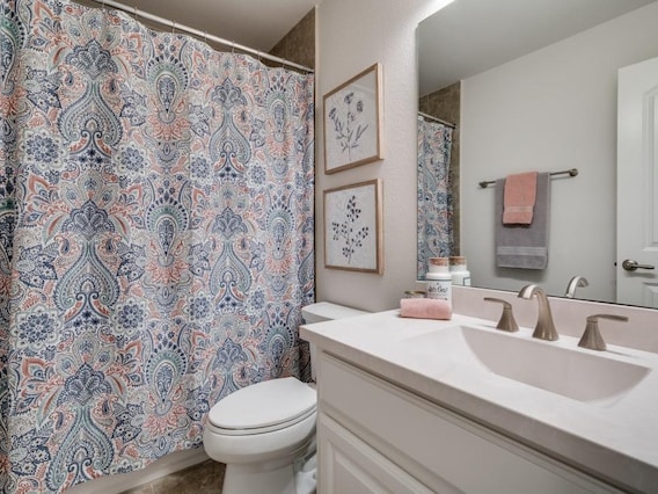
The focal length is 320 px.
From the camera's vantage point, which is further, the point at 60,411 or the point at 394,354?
the point at 60,411

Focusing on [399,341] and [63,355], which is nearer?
[399,341]

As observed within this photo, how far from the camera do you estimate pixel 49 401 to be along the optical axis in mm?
1235

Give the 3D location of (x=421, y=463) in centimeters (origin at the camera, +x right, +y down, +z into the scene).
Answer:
(18, 42, 62)

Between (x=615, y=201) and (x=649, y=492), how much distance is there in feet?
2.35

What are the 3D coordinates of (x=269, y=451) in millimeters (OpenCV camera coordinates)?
(-214, 734, 1165)

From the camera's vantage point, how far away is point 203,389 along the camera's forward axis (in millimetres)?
1535

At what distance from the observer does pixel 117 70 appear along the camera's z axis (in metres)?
1.37

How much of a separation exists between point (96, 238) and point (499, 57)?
1660mm

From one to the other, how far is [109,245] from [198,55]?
967mm

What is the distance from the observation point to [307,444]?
128cm

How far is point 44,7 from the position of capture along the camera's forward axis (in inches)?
48.4

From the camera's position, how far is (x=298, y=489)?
4.42 feet

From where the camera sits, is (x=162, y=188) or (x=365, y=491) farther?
(x=162, y=188)

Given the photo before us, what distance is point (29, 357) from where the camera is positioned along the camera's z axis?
1.19 m

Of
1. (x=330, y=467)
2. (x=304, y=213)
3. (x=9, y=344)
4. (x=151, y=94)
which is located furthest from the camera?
(x=304, y=213)

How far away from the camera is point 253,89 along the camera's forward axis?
170 centimetres

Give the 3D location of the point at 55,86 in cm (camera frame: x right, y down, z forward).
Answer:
(-105, -62, 126)

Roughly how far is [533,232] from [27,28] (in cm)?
191

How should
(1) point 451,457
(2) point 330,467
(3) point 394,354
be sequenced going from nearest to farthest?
(1) point 451,457
(3) point 394,354
(2) point 330,467

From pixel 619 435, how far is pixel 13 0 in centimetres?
205

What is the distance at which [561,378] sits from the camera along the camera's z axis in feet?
2.43

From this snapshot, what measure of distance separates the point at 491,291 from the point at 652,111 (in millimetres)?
608
